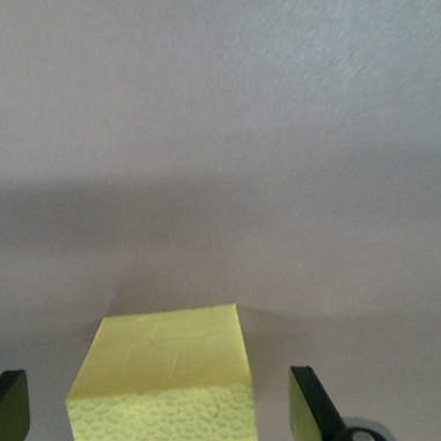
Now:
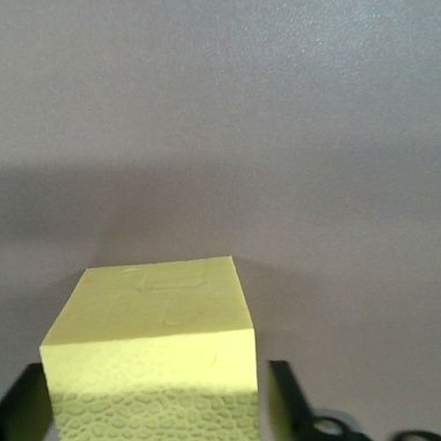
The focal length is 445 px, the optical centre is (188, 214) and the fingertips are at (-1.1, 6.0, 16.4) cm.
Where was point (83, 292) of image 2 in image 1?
[101, 343]
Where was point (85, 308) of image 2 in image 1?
[103, 361]
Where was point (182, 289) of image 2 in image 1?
[190, 340]
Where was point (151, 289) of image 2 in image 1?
[162, 340]
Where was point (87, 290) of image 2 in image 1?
[105, 341]
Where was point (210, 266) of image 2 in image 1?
[215, 316]
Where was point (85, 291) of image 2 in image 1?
[103, 342]
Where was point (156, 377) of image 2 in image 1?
[167, 426]
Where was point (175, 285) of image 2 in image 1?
[183, 336]
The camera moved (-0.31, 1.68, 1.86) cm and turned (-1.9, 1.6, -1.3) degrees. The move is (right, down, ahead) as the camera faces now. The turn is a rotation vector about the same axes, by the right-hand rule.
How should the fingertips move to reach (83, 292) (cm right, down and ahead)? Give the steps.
Match in image 1: (101, 343)
Lens distortion: small
Corrected for the turn = (101, 343) rotated by (1.9, -1.6, 1.3) degrees = (86, 326)
Disparity in y = 326 - 292 = 34 px
Pixels from centre = 326 - 214 = 112 px
Depth = (focal length · move down - pixels from centre · move ahead) / disparity = (445 · 1.68 - 112 · 1.86) / 34 = (747.6 - 208.32) / 34 = 539.28 / 34 = 15.9 cm
Right of the camera = (x - centre x) · depth / focal length = (83 - 188) · 15.9 / 445 = -3.8 cm
Down from the camera = (y - centre y) · depth / focal length = (292 - 214) · 15.9 / 445 = 2.8 cm
From the fingertips = (right, down, depth) - fingertips = (-3.8, 2.8, 15.9) - (-1.1, 6.0, 16.4) = (-2.7, -3.2, -0.5) cm
Would the fingertips close on that exact spot? no
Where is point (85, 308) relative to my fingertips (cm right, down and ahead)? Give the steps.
Match in image 1: (103, 361)
Lens distortion: small
Corrected for the turn = (103, 361) rotated by (1.9, -1.6, 1.3) degrees = (88, 344)
Disparity in y = 344 - 308 = 36 px
Pixels from centre = 344 - 214 = 130 px
Depth = (focal length · move down - pixels from centre · move ahead) / disparity = (445 · 1.68 - 130 · 1.86) / 36 = (747.6 - 241.8) / 36 = 505.8 / 36 = 14.1 cm
Right of the camera = (x - centre x) · depth / focal length = (85 - 188) · 14.1 / 445 = -3.3 cm
Down from the camera = (y - centre y) · depth / focal length = (308 - 214) · 14.1 / 445 = 3.0 cm
From the fingertips = (right, down, depth) - fingertips = (-3.3, 3.0, 14.1) - (-1.1, 6.0, 16.4) = (-2.2, -3.0, -2.3) cm
Would the fingertips close on that exact spot? no
